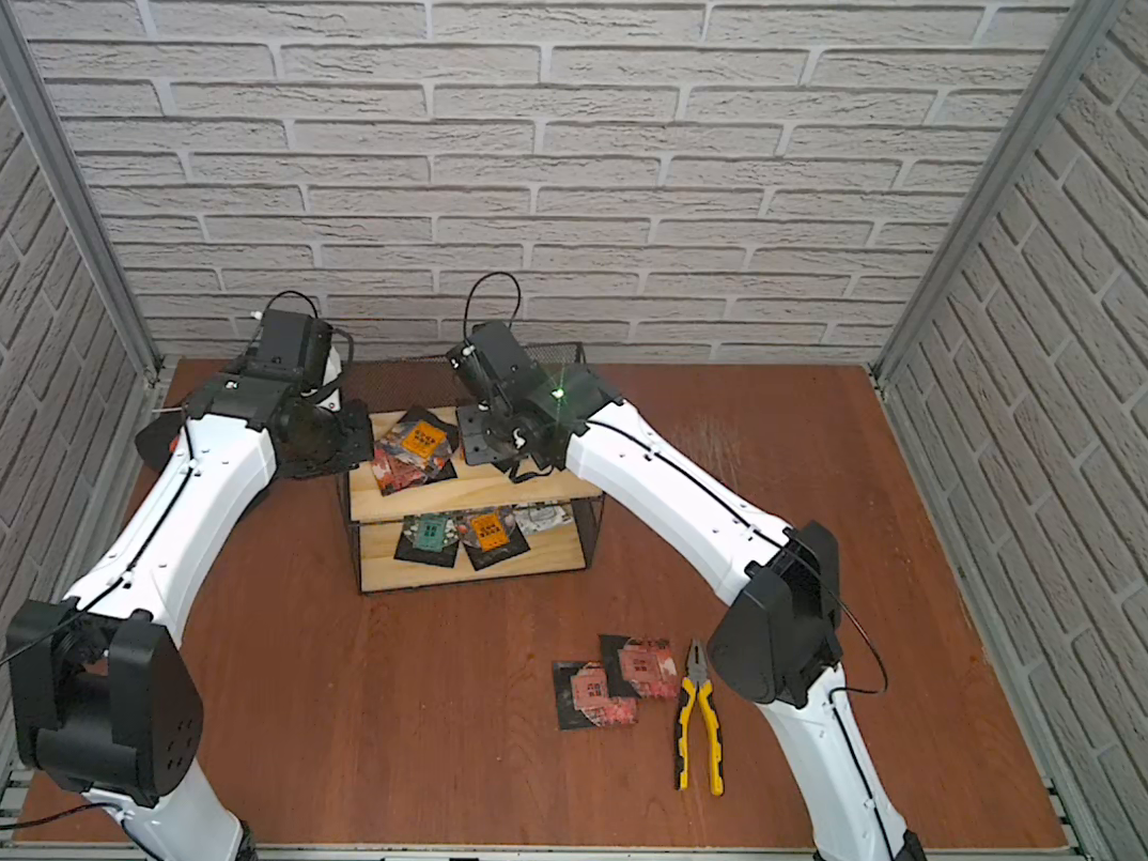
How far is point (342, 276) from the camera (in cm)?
114.5
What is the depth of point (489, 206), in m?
1.055
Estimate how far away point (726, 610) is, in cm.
57.9
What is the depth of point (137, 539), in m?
0.501
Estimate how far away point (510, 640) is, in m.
0.941
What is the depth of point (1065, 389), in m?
0.890
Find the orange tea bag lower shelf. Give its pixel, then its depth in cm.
(490, 536), 100.3 cm
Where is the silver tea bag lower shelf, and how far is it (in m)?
(536, 517), 1.026 m
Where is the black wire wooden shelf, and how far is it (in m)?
(418, 514), 0.863 m
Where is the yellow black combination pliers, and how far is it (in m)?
(692, 696), 0.881 m
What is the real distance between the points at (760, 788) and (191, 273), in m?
1.000
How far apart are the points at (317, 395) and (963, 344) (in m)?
0.902
